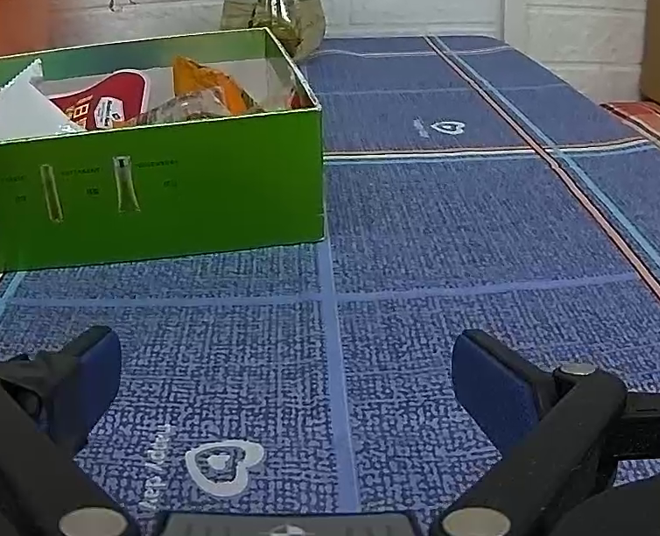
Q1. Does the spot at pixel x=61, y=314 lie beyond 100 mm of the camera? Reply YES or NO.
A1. YES

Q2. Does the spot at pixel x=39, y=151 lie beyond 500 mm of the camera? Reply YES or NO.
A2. NO

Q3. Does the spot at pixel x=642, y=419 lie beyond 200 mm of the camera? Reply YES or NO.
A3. NO

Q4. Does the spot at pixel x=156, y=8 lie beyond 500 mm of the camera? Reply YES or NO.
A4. YES

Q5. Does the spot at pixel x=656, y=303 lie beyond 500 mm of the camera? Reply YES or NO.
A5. NO

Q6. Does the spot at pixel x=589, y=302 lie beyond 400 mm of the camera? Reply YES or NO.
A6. NO

